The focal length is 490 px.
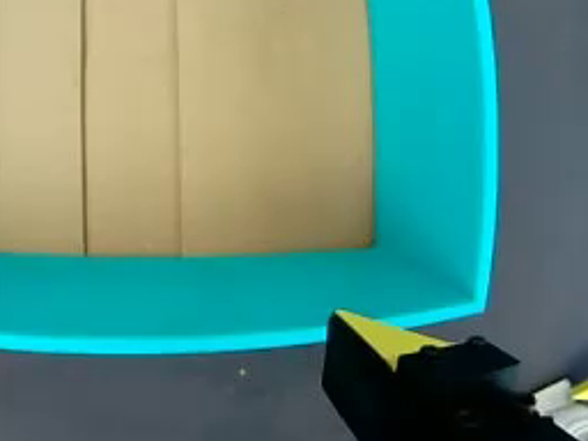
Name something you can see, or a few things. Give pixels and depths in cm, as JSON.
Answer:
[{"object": "empty shoebox", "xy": [449, 33], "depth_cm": 25.3}]

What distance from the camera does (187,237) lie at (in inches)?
13.09

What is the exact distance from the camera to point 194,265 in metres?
0.313

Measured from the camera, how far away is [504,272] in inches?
17.00

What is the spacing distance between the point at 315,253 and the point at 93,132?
0.179m

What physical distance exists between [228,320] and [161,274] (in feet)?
0.269

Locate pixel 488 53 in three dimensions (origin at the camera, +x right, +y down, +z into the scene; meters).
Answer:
(0.105, -0.079, 0.229)

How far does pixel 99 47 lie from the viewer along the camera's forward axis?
0.961 feet

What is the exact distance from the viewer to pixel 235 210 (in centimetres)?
33.9

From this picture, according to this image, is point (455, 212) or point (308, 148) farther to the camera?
point (308, 148)

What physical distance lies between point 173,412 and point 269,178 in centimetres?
20.0

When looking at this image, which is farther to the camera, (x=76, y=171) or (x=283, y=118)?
(x=283, y=118)

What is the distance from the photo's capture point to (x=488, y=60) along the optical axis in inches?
9.04

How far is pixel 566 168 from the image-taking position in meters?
0.439

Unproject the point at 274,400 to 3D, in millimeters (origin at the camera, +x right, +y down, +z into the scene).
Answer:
(-9, 149, 384)

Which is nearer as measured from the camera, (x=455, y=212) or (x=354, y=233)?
(x=455, y=212)

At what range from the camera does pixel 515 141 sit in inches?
16.21

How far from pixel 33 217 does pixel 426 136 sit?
0.871ft
